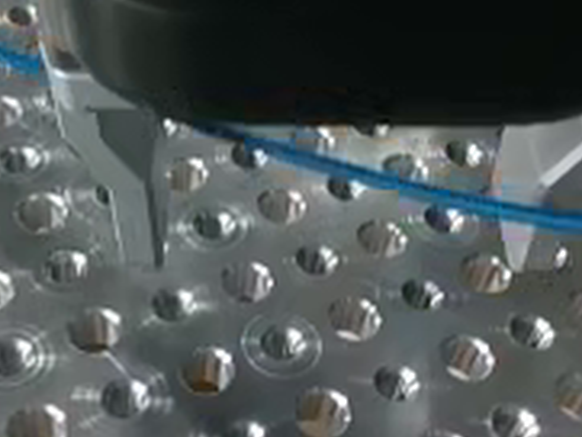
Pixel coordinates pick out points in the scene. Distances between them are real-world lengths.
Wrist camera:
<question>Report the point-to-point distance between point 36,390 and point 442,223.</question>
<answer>3.3 inches</answer>
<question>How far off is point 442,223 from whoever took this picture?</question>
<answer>The depth is 7.6 inches.</answer>
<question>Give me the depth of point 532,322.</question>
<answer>Its depth is about 7.0 inches.</answer>
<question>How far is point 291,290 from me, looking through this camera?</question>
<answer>I'd say 6.9 inches.</answer>
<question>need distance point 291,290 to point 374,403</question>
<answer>Best guess: 1.0 inches.</answer>
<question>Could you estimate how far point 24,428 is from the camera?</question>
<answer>5.9 inches, roughly.</answer>
